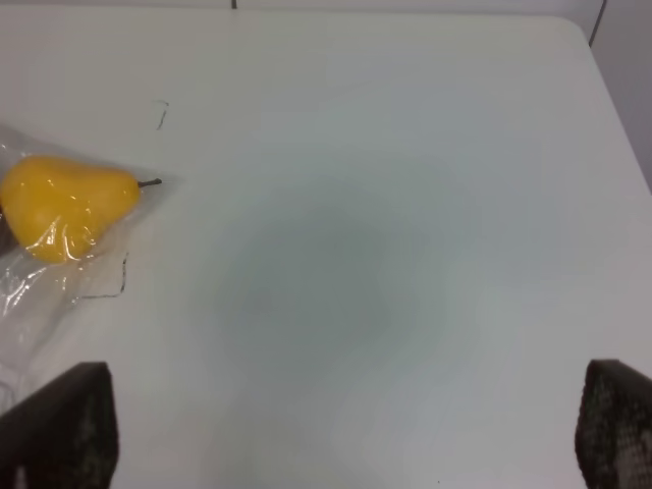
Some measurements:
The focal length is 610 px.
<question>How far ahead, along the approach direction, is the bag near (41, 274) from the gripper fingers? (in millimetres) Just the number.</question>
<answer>313</answer>
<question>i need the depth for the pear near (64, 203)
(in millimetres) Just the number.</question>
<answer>430</answer>
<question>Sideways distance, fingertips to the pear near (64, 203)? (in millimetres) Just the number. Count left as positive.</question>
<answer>+183</answer>
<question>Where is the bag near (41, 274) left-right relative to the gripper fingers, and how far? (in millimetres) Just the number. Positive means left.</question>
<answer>+210</answer>
